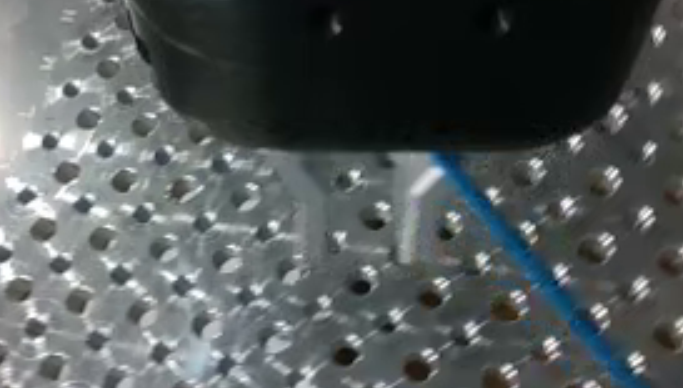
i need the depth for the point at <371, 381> 200 millimeters.
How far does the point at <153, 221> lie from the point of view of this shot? 228 millimeters.
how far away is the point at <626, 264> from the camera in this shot 204 millimeters.
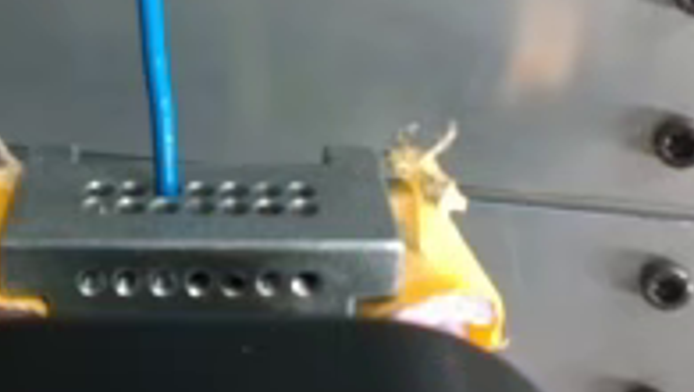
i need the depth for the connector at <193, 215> 113 millimeters.
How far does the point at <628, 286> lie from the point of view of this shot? 237 millimeters.
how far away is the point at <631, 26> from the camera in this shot 221 millimeters.
